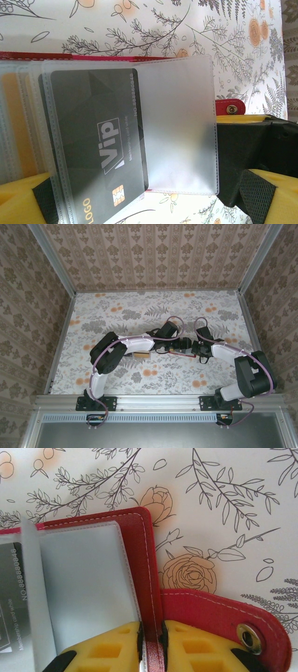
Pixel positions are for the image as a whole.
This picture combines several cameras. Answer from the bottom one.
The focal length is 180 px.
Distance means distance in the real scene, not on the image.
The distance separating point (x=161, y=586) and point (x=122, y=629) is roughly 2.8 cm.
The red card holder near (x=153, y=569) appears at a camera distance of 9.1 cm.
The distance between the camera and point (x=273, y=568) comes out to 8.1 cm.
